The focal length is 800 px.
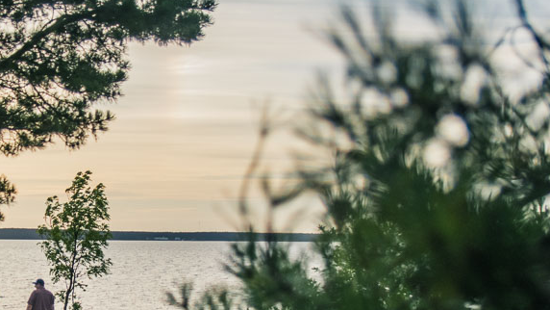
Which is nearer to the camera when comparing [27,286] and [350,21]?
[350,21]

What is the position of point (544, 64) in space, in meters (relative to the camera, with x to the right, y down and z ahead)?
(0.55, -0.18, 1.73)

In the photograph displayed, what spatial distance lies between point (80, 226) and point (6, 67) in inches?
522

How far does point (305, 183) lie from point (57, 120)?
21.2 feet

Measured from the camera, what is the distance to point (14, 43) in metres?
7.64

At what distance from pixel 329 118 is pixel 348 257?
0.30 metres

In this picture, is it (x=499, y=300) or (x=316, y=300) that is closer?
(x=499, y=300)

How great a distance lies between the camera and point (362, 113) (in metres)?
1.66

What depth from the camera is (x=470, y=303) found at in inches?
51.3

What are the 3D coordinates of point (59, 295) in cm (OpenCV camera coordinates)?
(-560, 363, 2015)

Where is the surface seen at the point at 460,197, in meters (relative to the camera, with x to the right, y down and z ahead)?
(0.27, 0.07, 1.23)

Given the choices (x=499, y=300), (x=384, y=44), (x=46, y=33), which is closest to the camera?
(x=499, y=300)

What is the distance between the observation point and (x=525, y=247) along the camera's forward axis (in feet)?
4.19

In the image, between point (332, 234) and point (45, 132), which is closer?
point (332, 234)

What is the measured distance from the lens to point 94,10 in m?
7.73

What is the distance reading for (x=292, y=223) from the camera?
6.03 ft

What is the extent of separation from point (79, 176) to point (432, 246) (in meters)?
19.5

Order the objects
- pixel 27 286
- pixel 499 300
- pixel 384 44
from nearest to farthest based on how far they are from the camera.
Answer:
pixel 499 300
pixel 384 44
pixel 27 286

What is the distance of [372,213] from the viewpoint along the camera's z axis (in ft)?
4.59

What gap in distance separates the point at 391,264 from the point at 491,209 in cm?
20

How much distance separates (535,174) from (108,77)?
6857 millimetres

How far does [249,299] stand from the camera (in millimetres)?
1963

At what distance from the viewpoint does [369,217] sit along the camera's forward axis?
144 centimetres
